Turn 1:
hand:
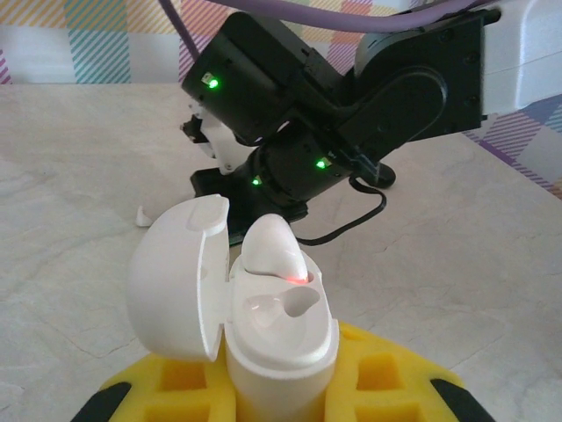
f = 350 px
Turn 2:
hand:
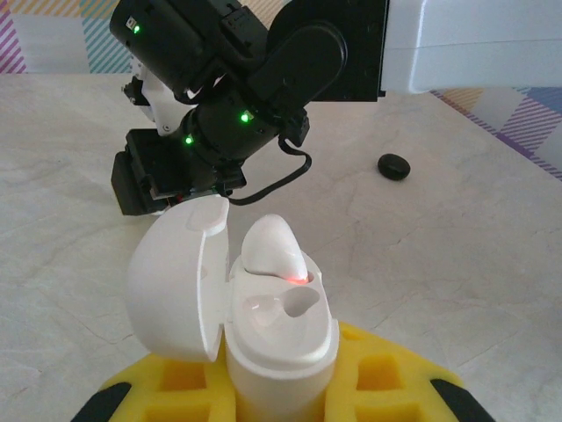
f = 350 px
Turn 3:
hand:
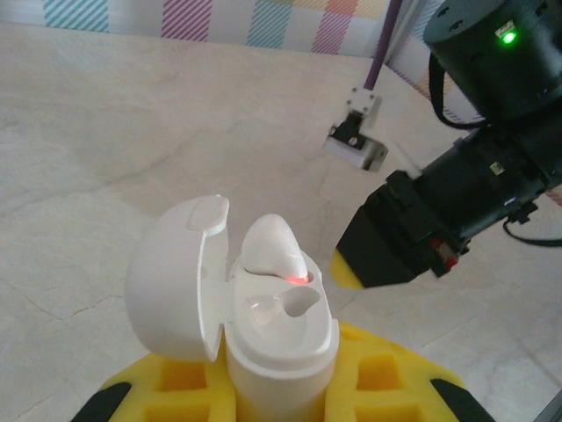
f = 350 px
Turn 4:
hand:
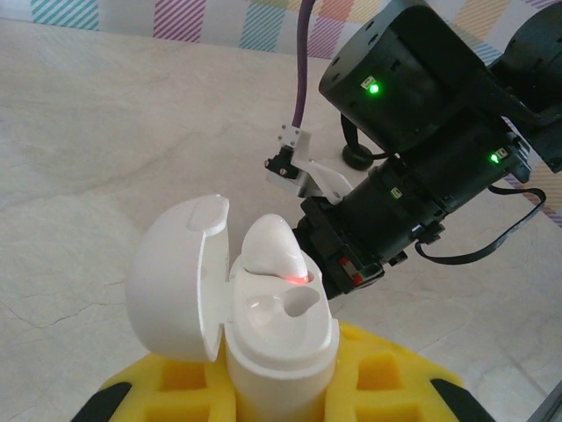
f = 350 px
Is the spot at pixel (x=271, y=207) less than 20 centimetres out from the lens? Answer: No.
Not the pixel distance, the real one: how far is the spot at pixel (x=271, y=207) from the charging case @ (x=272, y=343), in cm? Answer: 33.5 centimetres.
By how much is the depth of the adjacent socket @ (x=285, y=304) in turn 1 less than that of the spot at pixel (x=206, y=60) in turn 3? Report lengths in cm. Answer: 51.7 centimetres.
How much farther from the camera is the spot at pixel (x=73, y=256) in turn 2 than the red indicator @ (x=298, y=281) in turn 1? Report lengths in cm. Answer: 23.8 centimetres.
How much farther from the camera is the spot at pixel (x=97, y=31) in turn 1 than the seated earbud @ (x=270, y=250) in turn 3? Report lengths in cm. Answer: 46.4 centimetres.
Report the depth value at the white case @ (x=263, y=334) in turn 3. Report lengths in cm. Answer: 6.3 centimetres.
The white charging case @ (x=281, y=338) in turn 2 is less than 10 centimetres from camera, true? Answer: Yes.
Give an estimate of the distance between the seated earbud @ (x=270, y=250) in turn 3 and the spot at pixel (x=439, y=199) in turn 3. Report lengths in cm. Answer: 17.4 centimetres.
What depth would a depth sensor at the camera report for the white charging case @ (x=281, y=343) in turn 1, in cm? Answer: 6.1 centimetres.
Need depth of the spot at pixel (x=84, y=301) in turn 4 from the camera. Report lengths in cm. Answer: 25.5 centimetres.
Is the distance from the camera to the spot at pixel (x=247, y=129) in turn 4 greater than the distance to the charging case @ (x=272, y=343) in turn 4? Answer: Yes.
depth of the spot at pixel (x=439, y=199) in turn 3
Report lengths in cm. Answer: 21.6 centimetres.
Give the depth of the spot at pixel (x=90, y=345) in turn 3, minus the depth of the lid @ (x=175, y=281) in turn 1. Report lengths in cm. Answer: 17.9 centimetres.
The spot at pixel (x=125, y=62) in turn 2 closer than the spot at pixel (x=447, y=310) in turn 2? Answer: No.
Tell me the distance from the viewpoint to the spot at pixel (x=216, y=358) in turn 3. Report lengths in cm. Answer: 6.1 centimetres.
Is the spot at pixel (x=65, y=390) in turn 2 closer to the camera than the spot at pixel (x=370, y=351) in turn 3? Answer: No.
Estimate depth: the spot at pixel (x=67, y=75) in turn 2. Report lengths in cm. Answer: 54.2 centimetres.
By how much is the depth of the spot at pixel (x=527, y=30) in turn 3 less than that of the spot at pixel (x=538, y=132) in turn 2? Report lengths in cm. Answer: 57.2 centimetres.
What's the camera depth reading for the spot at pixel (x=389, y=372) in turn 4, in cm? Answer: 6.7 centimetres.
